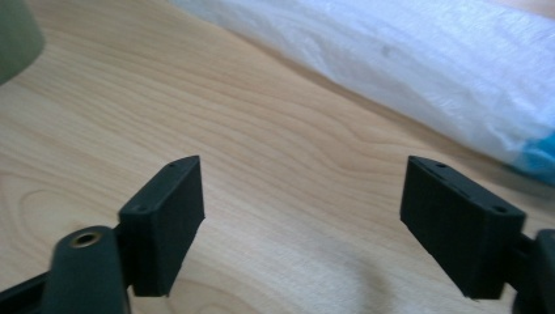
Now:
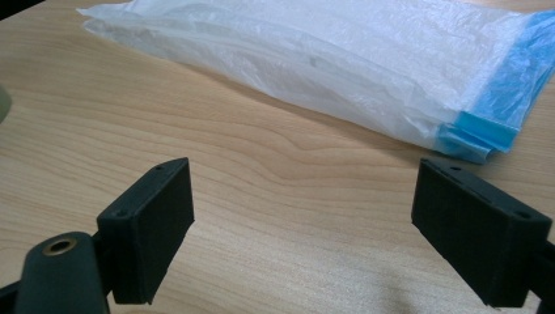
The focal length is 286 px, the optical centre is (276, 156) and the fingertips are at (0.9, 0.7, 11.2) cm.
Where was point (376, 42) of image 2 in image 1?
[445, 42]
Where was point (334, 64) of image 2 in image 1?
[411, 57]
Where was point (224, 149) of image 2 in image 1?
[278, 127]
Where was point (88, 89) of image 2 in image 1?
[131, 42]
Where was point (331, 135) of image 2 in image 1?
[393, 131]
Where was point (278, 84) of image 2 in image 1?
[342, 69]
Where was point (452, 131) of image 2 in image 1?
[542, 148]
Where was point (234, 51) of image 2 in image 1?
[297, 27]
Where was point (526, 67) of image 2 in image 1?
out of view
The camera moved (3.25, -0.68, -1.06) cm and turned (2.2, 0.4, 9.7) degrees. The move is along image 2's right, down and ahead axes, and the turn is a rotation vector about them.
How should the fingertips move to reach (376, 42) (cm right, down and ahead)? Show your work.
Same point in image 1: (445, 42)
Lens distortion: small
Corrected for the turn = (445, 42) rotated by (-2.2, -0.4, -9.7) degrees = (419, 29)
Parallax in x = 419 - 376 = 43 px
Pixels from centre = 419 - 276 = 143 px
Depth = (focal length * move right - pixels from centre * move ahead) / parallax = (286 * 3.25 - 143 * (-1.06)) / 43 = (929.5 - (-151.58)) / 43 = 1081.08 / 43 = 25.1 cm
Right of the camera = (x - centre x) * depth / focal length = (376 - 276) * 25.1 / 286 = 8.8 cm
Down from the camera = (y - centre y) * depth / focal length = (42 - 156) * 25.1 / 286 = -10.0 cm
From the fingertips = (right, down, depth) - fingertips = (8.8, -10.0, 25.1) - (0.9, 0.7, 11.2) = (7.9, -10.7, 13.9) cm
Between the fingers? no
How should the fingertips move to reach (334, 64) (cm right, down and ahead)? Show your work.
Same point in image 1: (411, 57)
Lens distortion: small
Corrected for the turn = (411, 57) rotated by (-2.2, -0.4, -9.7) degrees = (389, 49)
Parallax in x = 389 - 334 = 55 px
Pixels from centre = 389 - 276 = 113 px
Depth = (focal length * move right - pixels from centre * move ahead) / parallax = (286 * 3.25 - 113 * (-1.06)) / 55 = (929.5 - (-119.78)) / 55 = 1049.28 / 55 = 19.1 cm
Right of the camera = (x - centre x) * depth / focal length = (334 - 276) * 19.1 / 286 = 3.9 cm
Down from the camera = (y - centre y) * depth / focal length = (64 - 156) * 19.1 / 286 = -6.1 cm
From the fingertips = (right, down, depth) - fingertips = (3.9, -6.1, 19.1) - (0.9, 0.7, 11.2) = (3.0, -6.8, 7.9) cm
Between the fingers? no
